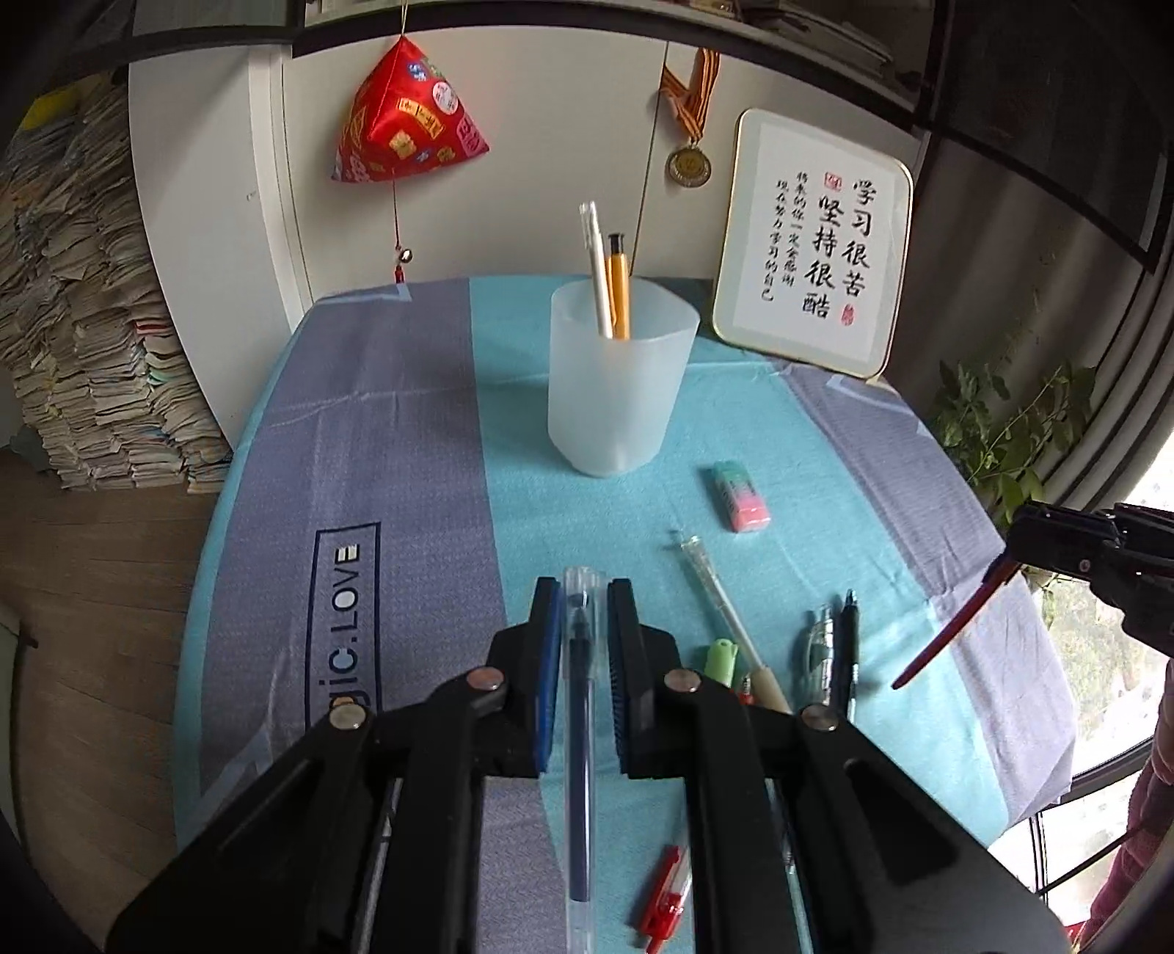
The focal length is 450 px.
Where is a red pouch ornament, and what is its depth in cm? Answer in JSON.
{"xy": [409, 124], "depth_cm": 33.3}
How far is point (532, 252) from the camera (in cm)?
61.3
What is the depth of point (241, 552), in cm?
19.7
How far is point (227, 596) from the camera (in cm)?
17.9
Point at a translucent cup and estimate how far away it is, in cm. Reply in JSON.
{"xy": [613, 392], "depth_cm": 21.9}
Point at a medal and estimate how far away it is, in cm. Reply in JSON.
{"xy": [687, 166], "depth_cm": 52.9}
